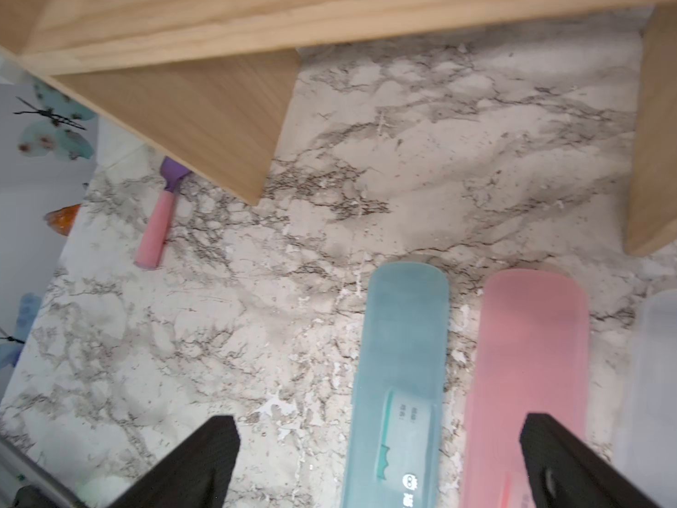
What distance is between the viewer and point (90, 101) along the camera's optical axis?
0.243m

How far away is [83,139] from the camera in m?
0.628

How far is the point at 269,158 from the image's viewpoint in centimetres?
40.2

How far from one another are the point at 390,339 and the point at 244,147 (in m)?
0.260

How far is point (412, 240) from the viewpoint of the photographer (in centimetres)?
29.8

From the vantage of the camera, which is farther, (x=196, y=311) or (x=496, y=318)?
(x=196, y=311)

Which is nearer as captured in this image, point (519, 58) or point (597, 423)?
point (597, 423)

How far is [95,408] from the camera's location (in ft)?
1.402

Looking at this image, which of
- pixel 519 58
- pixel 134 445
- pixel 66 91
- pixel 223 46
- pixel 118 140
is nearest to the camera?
pixel 223 46

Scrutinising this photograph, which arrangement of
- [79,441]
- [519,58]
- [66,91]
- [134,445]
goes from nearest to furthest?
[66,91]
[519,58]
[134,445]
[79,441]

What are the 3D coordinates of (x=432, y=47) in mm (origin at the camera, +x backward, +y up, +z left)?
(-346, 219, -109)

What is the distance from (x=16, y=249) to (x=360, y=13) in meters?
0.707

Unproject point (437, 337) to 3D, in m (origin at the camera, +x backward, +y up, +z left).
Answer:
(-0.249, -0.065, -0.084)

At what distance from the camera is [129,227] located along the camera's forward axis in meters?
0.498

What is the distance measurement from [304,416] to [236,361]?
0.329ft

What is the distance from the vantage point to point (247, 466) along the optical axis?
0.313m

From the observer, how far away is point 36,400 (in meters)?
0.482

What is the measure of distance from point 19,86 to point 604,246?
0.828m

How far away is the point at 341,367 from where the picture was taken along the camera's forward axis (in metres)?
0.298

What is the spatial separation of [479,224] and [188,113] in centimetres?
28.8

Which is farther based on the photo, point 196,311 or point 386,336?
point 196,311

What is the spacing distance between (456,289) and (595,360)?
11.3 cm

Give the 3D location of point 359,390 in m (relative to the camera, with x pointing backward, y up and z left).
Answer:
(-0.268, -0.113, -0.019)
